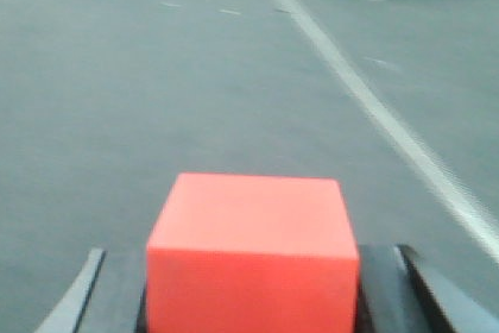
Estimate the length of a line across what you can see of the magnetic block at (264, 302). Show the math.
Actual size ≈ 3.5 cm
Opposite edges: (146, 302), (357, 302)
Size in pixels = 357 - 146 = 211 px
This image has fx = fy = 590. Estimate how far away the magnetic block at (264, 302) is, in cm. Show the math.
Depth = focal length * actual size / size in pixels = 590 * 3.5 / 211 = 9.8 cm
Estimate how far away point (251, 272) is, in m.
0.097
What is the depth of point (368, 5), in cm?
102.5
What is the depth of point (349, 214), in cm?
49.9
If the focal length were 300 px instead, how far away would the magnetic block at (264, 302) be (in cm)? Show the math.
Depth = focal length * actual size / size in pixels = 300 * 3.5 / 211 = 5.0 cm
